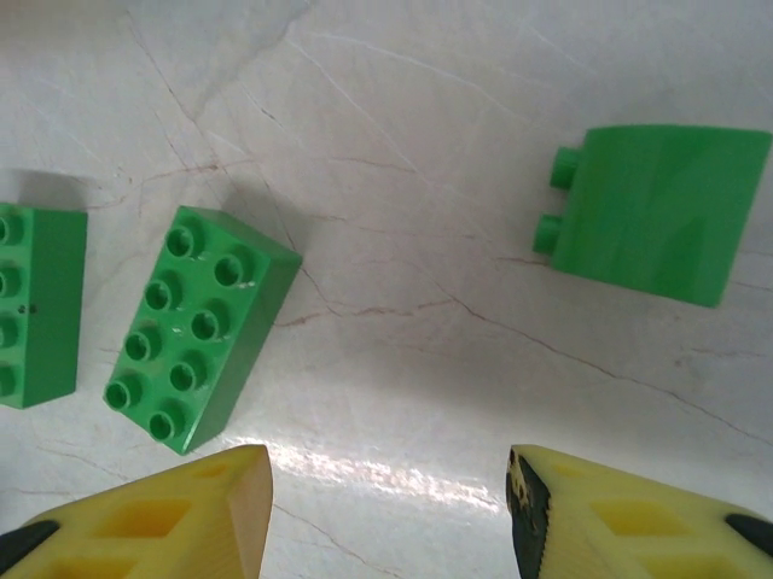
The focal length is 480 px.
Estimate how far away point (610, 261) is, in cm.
9.4
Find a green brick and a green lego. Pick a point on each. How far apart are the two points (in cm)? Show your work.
Green brick: at (41, 240), depth ≈ 14.4 cm
Green lego: at (661, 193), depth ≈ 8.8 cm
Offset in the image plane ≈ 15.6 cm
Depth offset = 14.4 - 8.8 = 5.6 cm
Total distance = √(offset in the image plane² + depth offset²) = √(15.6² + 5.6²) = 16.6 cm
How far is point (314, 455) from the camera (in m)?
0.143
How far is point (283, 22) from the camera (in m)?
0.135
